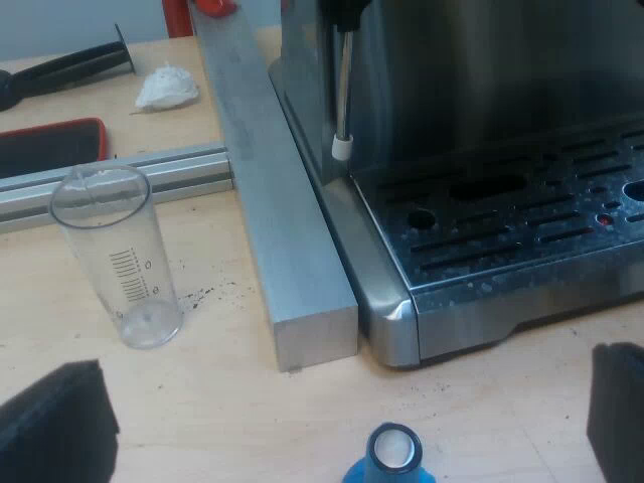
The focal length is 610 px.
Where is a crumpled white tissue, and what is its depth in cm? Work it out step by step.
Pixel: (166, 89)
Endpoints: (139, 91), (196, 83)
Size in pixels = sqrt((196 - 139)^2 + (91 - 83)^2) = 58 px
Physical size: about 5.3 cm
Distance = focal length * physical size / size in pixels = 610 * 5.3 / 58 = 55.7 cm
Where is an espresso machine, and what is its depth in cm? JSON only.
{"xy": [483, 151], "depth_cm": 44.0}
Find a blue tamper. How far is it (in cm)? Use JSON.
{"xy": [392, 455], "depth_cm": 27.8}
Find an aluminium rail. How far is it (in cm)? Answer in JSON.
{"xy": [191, 173], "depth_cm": 48.3}
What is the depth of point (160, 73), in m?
0.575
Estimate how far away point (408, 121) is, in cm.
41.1
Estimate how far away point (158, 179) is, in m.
0.477
